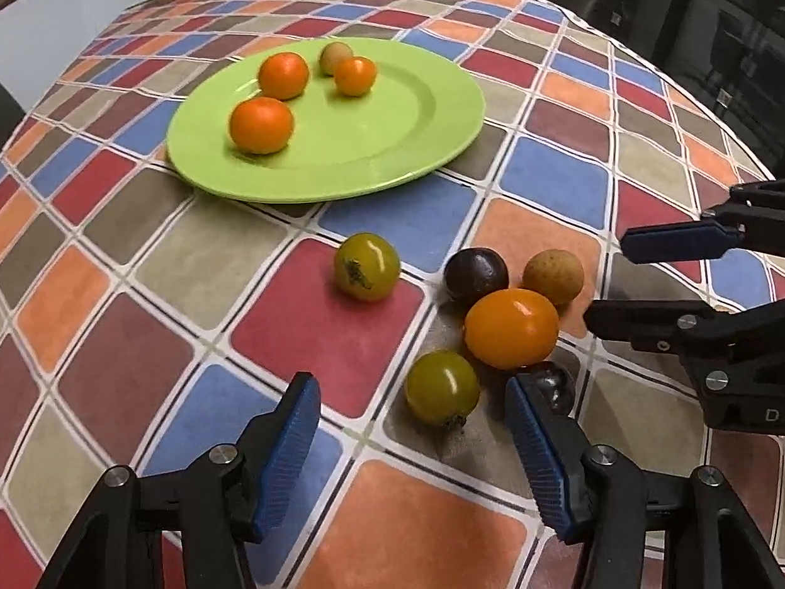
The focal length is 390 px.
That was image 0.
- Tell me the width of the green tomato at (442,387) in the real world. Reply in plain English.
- About 3 centimetres, judging by the image.
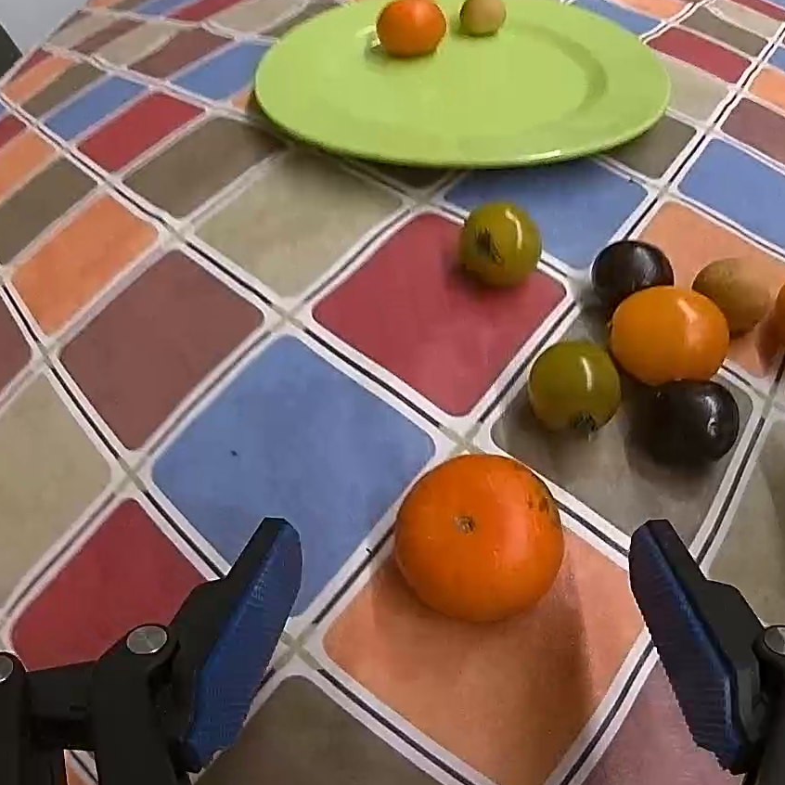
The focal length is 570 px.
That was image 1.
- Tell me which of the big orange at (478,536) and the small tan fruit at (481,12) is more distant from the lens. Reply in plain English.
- The small tan fruit is further.
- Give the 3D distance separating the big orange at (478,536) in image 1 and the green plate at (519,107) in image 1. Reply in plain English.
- About 22 centimetres, straight-line.
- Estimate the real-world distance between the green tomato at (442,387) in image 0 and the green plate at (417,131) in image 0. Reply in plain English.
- I get 17 centimetres.
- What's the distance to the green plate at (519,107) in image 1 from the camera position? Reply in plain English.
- The green plate at (519,107) in image 1 sits about 26 centimetres away.
